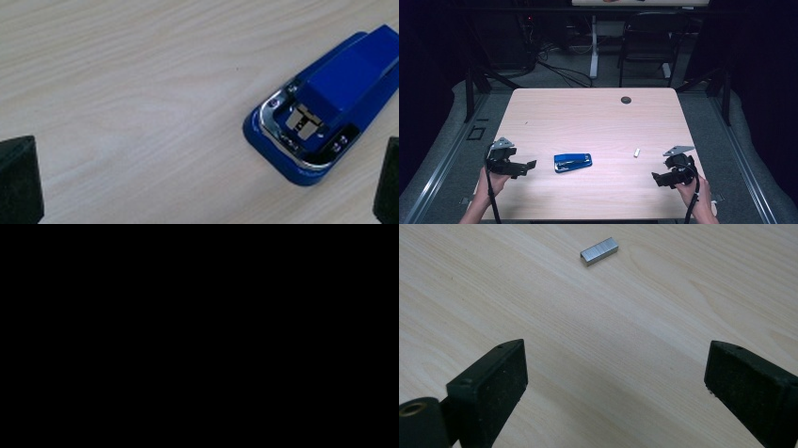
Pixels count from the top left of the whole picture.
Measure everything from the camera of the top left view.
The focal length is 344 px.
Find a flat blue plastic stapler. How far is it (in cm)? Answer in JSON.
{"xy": [326, 108], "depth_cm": 16.3}
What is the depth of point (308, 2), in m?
0.282
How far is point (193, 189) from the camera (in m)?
0.198
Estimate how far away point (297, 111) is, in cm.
18.5
